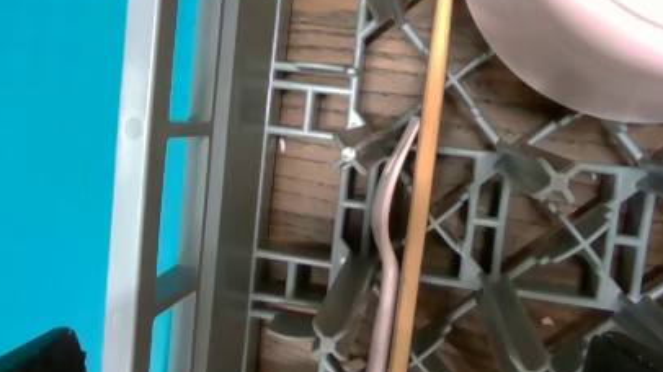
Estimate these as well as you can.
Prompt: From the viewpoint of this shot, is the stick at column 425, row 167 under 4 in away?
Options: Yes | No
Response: No

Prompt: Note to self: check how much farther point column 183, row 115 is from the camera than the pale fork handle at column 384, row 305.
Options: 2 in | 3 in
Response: 2 in

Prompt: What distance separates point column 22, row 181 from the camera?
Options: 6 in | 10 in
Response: 10 in

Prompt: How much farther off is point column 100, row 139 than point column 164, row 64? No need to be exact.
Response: 4 in

